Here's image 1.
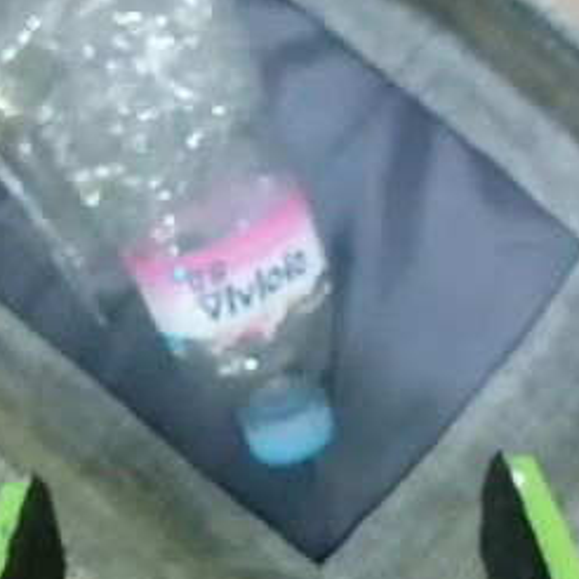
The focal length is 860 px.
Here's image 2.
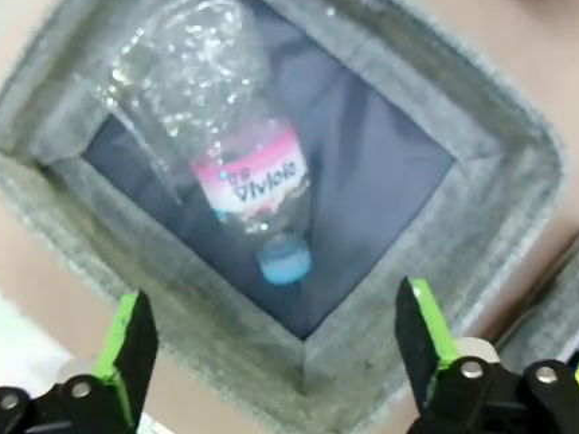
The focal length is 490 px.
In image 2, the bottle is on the left.
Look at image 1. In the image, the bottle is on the left.
